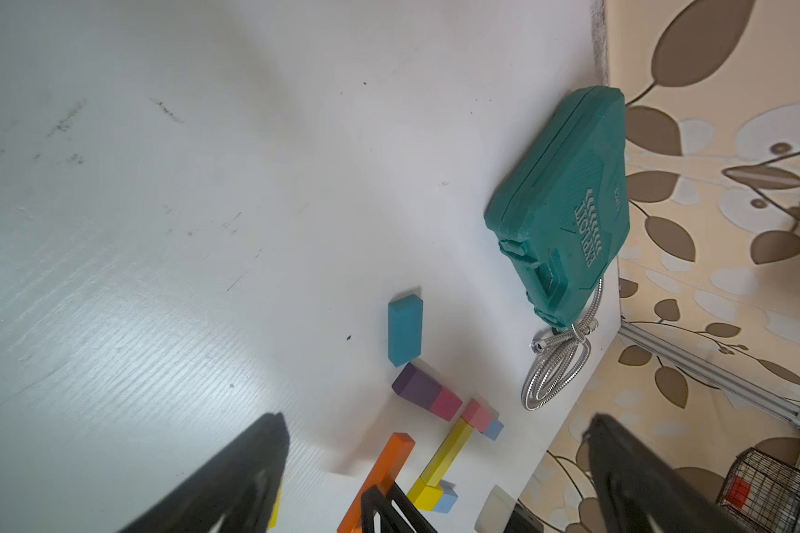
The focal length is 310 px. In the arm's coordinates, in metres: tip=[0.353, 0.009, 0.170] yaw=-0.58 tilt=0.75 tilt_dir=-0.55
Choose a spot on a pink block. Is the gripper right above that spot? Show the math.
Pink block: pixel (477, 413)
Spot straight below the gripper: (273, 258)
Offset right in the picture ≈ 0.197 m
Offset up in the picture ≈ -0.284 m
Picture right, in the arm's axes = (cos(yaw), sin(yaw)) = (cos(-0.58), sin(-0.58)) = (0.836, -0.548)
Picture up, in the arm's axes = (-sin(yaw), cos(yaw)) = (0.548, 0.836)
Move = offset right × picture right + offset up × picture up = 0.197 × (0.836, -0.548) + (-0.284) × (0.548, 0.836) = (0.009, -0.345) m
Target = tip + move = (0.353, 0.009) + (0.009, -0.345) = (0.362, -0.336) m
Distance to move = √(0.009² + (-0.345)²) = 0.345 m
Lined up (within 0.02 m)? 0.345 ≥ 0.02, so no
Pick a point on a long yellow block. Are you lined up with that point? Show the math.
Long yellow block: pixel (448, 450)
Spot straight below the gripper: (273, 258)
Offset right in the picture ≈ 0.147 m
Offset up in the picture ≈ -0.314 m
Picture right, in the arm's axes = (cos(yaw), sin(yaw)) = (cos(-0.58), sin(-0.58)) = (0.836, -0.548)
Picture up, in the arm's axes = (-sin(yaw), cos(yaw)) = (0.548, 0.836)
Move = offset right × picture right + offset up × picture up = 0.147 × (0.836, -0.548) + (-0.314) × (0.548, 0.836) = (-0.049, -0.343) m
Target = tip + move = (0.353, 0.009) + (-0.049, -0.343) = (0.304, -0.334) m
Distance to move = √((-0.049)² + (-0.343)²) = 0.346 m
Lined up (within 0.02 m)? 0.346 ≥ 0.02, so no
